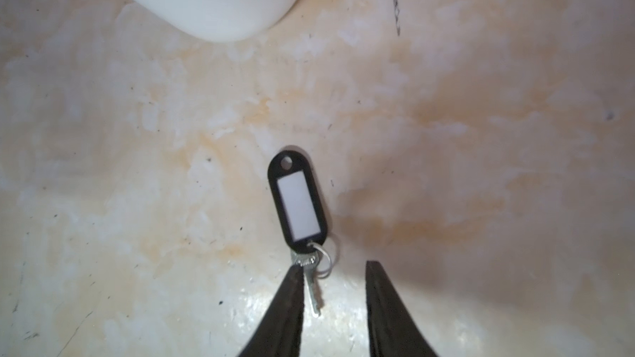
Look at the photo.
Give a pixel on the keys, and its distance along the optical axis in centimetres. If something is missing from the image, reply "N/A". -> [299, 204], 11.9 cm
